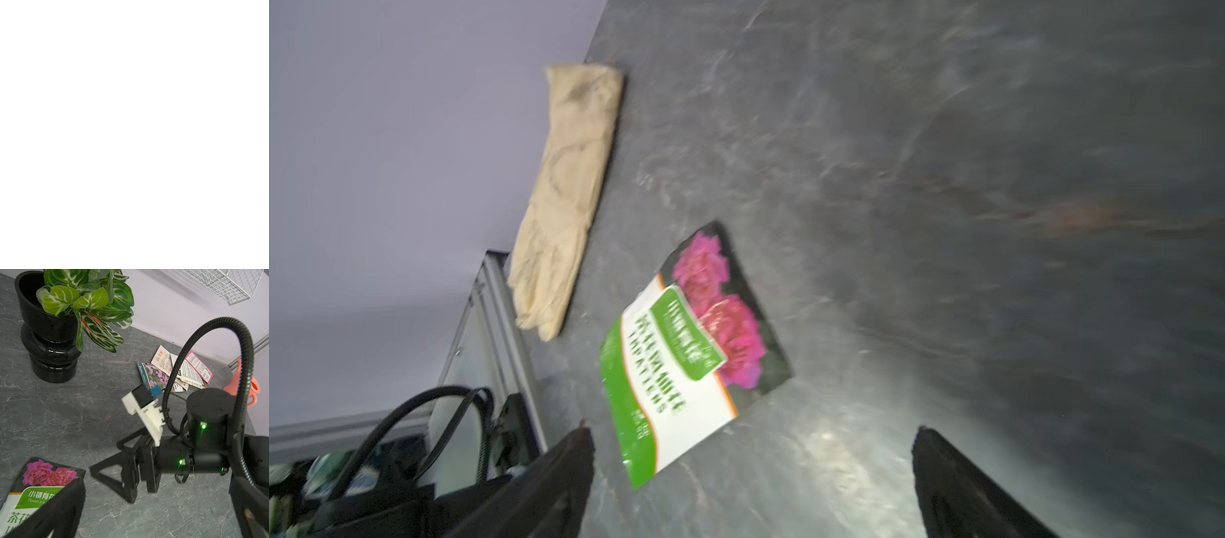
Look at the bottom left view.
What's the remaining forward stroke to the leafy plant at (x=92, y=299) (meters)? -> Looks like 0.118 m.
Q: lateral offset of the leafy plant at (x=92, y=299) from the end effector's fingertips. Use meters. -> It comes to 0.063 m to the left.
To grab the green packet at (x=31, y=492), do I steer left or right? -> Confirmed: left.
How far in front of the tool tip does the green packet at (x=31, y=492) sit along the gripper's pointing direction, ignoring sideways offset (meters)? -> Around 0.102 m to go.
For pointing straight at the green packet at (x=31, y=492), is the needed shift up or down in the camera frame? -> Down, in the image.
tell me up or down in the wrist image to point at the leafy plant at (x=92, y=299) -> Shift up.
